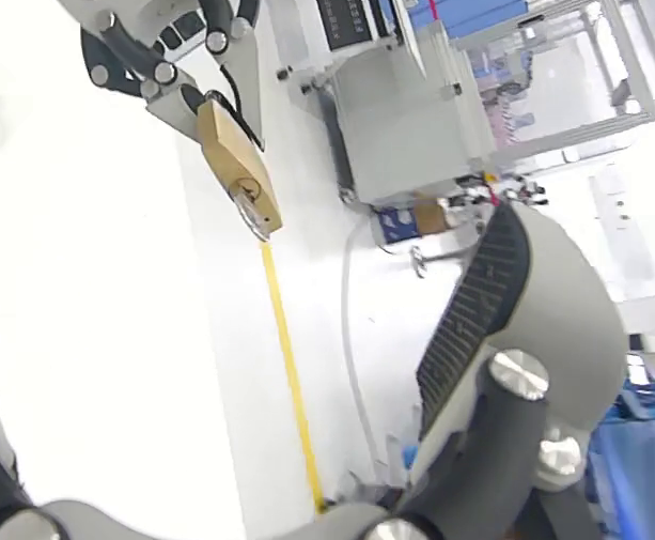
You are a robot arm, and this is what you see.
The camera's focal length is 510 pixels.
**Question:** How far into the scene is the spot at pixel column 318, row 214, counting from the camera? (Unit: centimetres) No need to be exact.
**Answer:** The camera is 296cm from the spot at pixel column 318, row 214.

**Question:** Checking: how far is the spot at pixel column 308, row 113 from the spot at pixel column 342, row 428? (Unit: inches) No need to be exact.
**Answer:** About 71in, straight-line.

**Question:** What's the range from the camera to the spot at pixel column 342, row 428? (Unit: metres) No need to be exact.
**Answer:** 2.65m or so.

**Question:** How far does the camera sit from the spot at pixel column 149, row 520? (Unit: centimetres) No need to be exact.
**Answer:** The spot at pixel column 149, row 520 sits about 43cm away.

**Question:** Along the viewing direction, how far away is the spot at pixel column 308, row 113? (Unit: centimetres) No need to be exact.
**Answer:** Roughly 316cm from the viewpoint.

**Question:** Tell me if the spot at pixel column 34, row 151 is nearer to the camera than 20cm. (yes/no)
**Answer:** no

